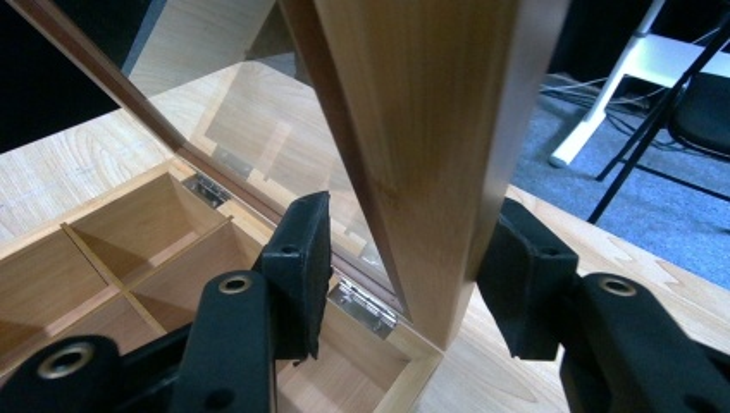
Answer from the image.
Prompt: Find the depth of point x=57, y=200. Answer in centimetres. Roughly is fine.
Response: about 33 centimetres

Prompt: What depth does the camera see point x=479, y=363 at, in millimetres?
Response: about 252 millimetres

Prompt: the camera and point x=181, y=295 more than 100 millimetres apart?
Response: yep

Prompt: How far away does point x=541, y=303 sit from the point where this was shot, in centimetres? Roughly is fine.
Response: about 8 centimetres

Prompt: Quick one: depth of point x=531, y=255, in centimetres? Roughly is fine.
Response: about 7 centimetres

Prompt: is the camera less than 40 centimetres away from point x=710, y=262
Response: nope

